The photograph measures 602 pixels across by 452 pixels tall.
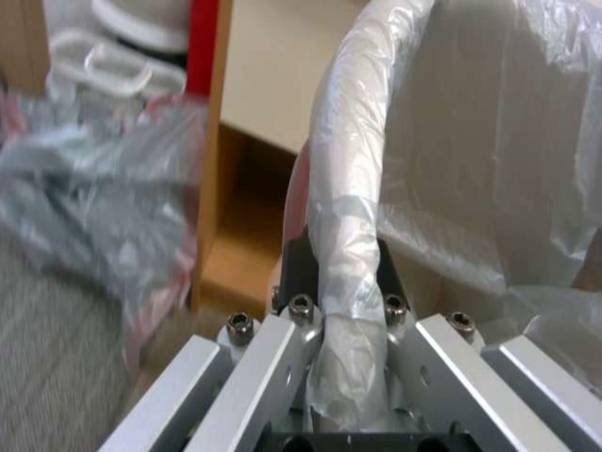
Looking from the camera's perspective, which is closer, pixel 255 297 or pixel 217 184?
pixel 217 184

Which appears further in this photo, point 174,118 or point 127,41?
point 127,41

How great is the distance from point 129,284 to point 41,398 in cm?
17.8

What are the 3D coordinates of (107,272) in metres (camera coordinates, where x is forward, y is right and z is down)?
(0.373, -0.238, 0.043)

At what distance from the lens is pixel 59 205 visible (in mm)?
396

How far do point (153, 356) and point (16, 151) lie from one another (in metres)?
0.265

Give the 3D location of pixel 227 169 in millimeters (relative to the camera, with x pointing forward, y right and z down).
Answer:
(462, -112, -64)

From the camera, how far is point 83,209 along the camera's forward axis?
0.373 metres

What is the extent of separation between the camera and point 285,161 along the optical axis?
686 mm

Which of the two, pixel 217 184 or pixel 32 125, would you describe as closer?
pixel 217 184

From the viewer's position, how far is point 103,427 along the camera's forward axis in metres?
0.376

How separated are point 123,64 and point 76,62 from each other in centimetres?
10.7

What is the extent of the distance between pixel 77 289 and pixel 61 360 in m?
0.087

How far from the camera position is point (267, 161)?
27.00 inches

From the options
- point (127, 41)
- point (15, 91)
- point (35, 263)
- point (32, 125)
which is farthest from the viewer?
point (127, 41)

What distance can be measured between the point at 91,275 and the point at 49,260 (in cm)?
6.5

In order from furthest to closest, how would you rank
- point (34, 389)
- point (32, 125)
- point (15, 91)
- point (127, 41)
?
point (127, 41) → point (15, 91) → point (32, 125) → point (34, 389)

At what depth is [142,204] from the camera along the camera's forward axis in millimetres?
408

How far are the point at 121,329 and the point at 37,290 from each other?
128mm

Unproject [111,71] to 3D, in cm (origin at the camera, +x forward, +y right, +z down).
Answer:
(79.3, -49.6, -30.1)

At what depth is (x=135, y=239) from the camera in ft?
1.171

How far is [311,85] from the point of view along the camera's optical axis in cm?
31.4

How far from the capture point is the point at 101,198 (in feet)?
1.224
